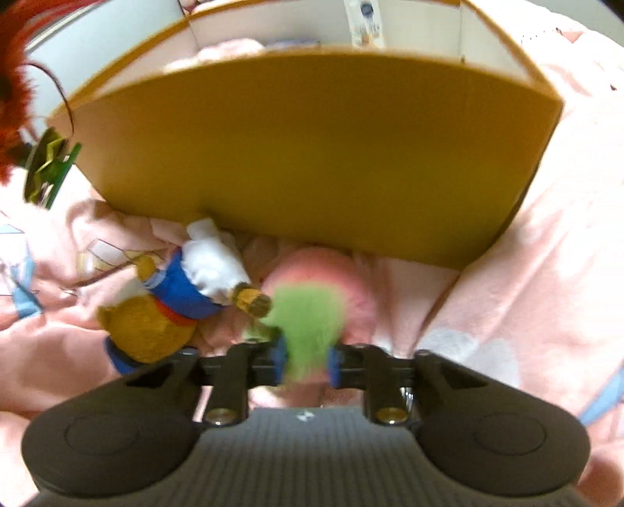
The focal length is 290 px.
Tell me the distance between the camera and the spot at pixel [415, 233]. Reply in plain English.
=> The estimated depth of the spot at pixel [415, 233] from the camera is 5 in.
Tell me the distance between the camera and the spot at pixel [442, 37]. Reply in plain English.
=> The estimated depth of the spot at pixel [442, 37] from the camera is 7 in.
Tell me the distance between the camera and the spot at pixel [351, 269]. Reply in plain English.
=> The estimated depth of the spot at pixel [351, 269] from the camera is 6 in.
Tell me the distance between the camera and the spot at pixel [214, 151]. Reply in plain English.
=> The estimated depth of the spot at pixel [214, 151] from the camera is 5 in.
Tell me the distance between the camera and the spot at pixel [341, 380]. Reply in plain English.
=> The estimated depth of the spot at pixel [341, 380] from the camera is 3 in.
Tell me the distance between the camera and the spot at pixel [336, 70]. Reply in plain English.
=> The estimated depth of the spot at pixel [336, 70] from the camera is 3 in.
